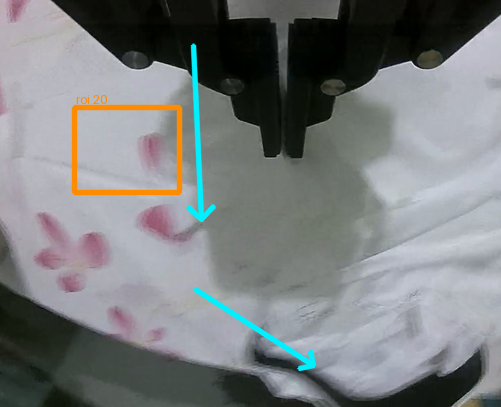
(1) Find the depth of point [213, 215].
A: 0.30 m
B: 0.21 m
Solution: B
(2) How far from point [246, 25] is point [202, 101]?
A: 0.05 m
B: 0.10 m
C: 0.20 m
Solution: B
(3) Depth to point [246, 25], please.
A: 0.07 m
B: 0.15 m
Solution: A
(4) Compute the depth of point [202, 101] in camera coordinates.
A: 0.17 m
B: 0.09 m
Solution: A
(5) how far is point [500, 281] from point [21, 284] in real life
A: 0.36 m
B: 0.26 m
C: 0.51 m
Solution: C
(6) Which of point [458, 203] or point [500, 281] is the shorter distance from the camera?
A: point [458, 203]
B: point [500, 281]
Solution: A
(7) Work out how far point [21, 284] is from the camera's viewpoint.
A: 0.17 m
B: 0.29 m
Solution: B
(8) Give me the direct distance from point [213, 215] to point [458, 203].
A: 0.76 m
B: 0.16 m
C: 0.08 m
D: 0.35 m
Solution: B
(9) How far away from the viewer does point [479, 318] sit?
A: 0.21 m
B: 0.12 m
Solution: A
